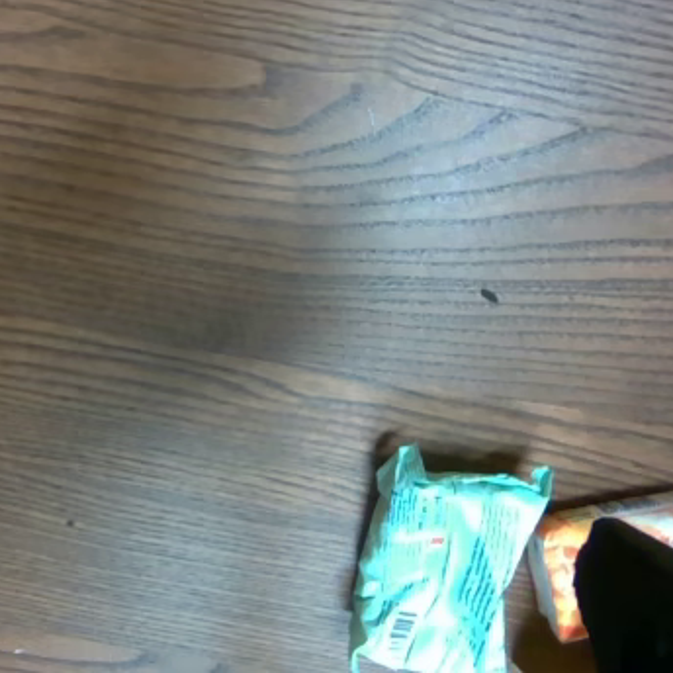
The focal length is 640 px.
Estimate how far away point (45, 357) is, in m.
0.28
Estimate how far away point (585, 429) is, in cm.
28.8
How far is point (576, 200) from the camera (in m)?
0.27
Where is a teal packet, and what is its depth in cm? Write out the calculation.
Position in the image: (454, 519)
Opposite edges: (362, 555), (509, 579)
Apparent size = sqrt((509 - 362)**2 + (579 - 555)**2) = 149 px
Physical size ~ 6.3 cm
Distance = focal length * physical size / apparent size = 640 * 6.3 / 149 = 27.1 cm
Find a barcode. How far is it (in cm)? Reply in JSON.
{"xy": [403, 627], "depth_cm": 28.6}
